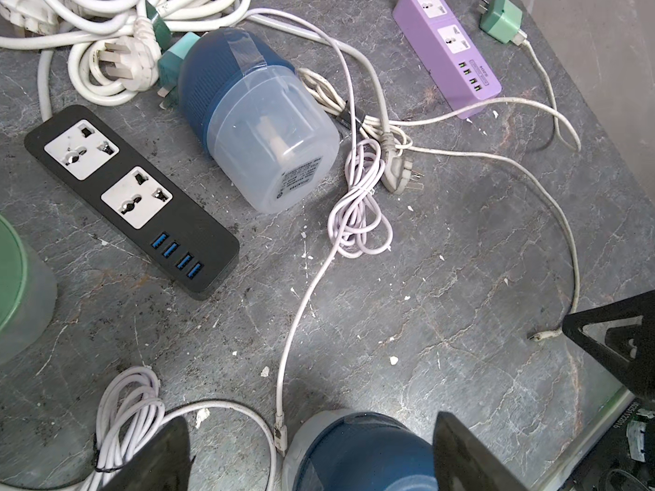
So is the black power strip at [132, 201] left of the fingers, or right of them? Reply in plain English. In the photo, the black power strip at [132, 201] is found to the left of the gripper.
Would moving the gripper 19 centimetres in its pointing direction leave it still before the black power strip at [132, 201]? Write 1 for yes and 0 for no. 0
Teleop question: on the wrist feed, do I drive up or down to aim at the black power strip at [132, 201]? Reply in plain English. For pointing at the black power strip at [132, 201], the required shift in the wrist image is up.
